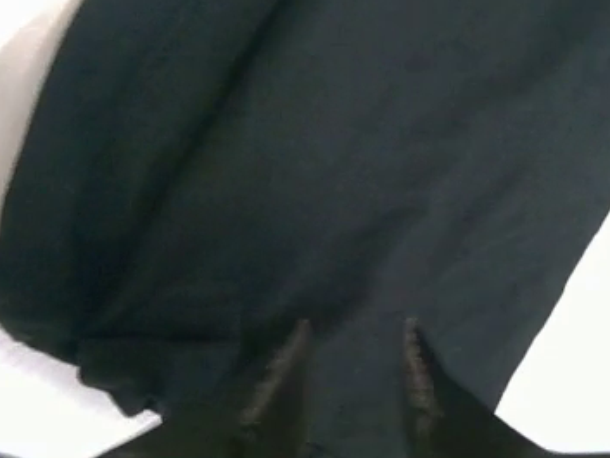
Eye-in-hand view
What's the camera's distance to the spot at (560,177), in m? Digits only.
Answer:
0.237
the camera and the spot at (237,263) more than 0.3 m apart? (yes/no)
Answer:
no
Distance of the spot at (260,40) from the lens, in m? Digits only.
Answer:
0.167
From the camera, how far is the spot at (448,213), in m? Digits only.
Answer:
0.213
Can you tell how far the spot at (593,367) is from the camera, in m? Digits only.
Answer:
0.329
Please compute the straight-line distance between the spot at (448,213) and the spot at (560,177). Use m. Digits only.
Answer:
0.053
